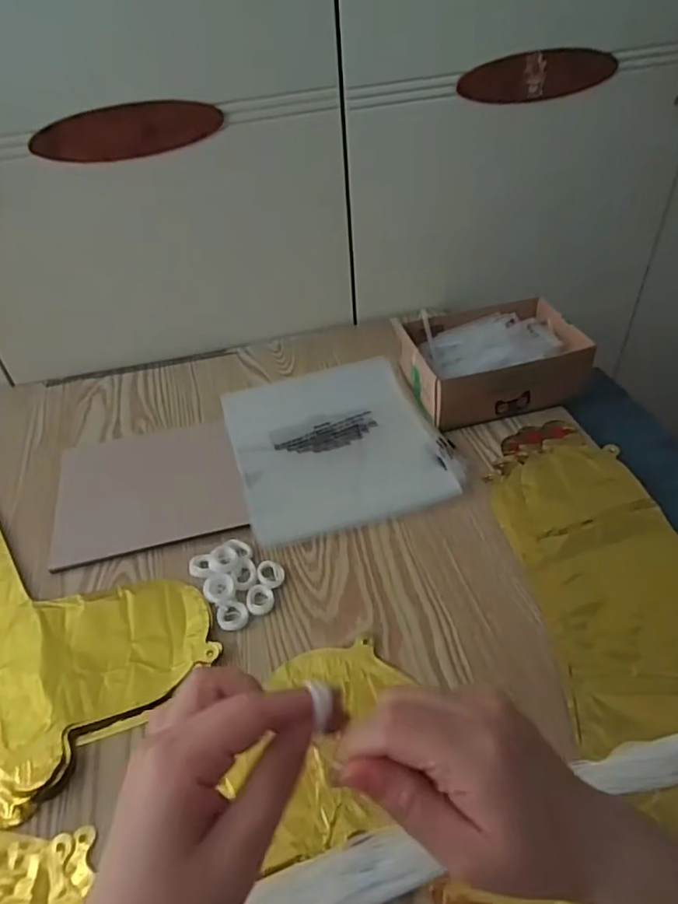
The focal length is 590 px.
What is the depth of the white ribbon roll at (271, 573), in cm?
51.4
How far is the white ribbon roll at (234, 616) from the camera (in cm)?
48.7
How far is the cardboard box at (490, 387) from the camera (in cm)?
66.7
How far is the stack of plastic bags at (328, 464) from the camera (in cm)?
62.8
